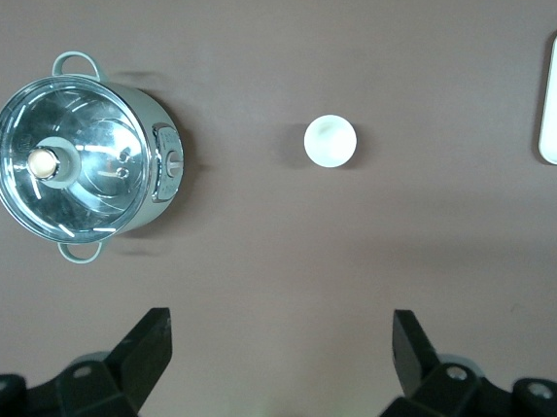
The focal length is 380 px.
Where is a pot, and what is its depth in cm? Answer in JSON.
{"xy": [111, 130], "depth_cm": 58.2}
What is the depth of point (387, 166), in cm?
64.0
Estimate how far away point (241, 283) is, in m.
0.682
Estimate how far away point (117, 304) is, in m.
0.703
